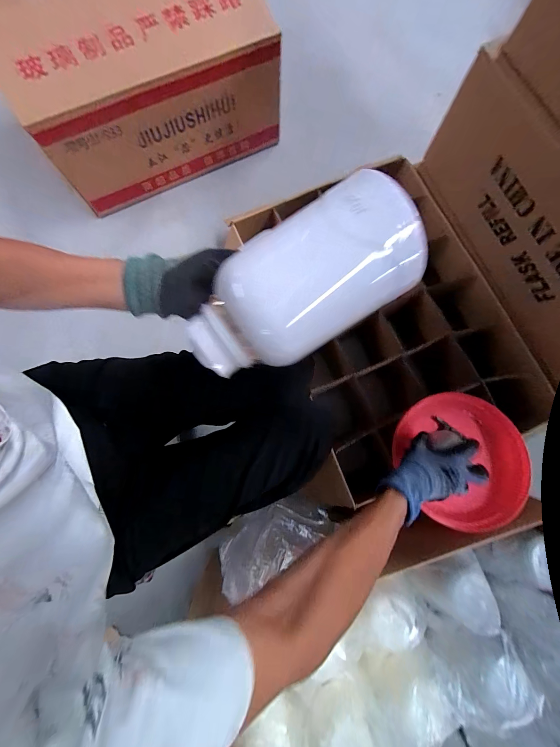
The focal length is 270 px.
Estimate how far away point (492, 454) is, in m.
0.460
